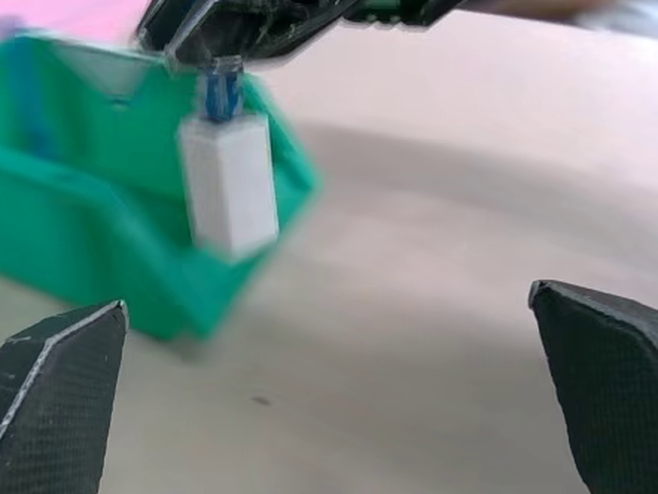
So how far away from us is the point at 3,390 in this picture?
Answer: 6.2 cm
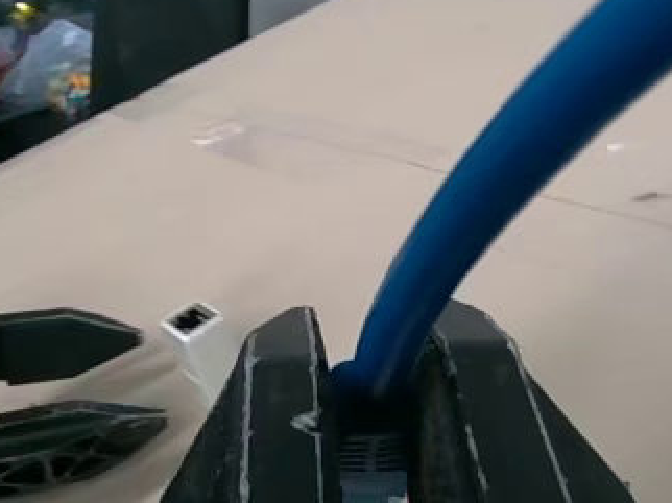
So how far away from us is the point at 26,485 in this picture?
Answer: 24.5 cm
